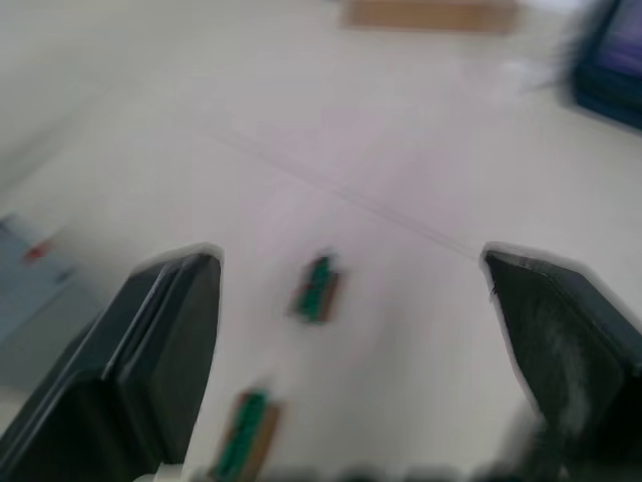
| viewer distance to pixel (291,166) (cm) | 34.3 |
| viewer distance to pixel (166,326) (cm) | 6.2 |
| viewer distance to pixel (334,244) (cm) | 29.4 |
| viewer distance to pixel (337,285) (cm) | 27.1 |
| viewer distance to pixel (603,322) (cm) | 6.1 |
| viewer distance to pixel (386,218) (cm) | 30.7 |
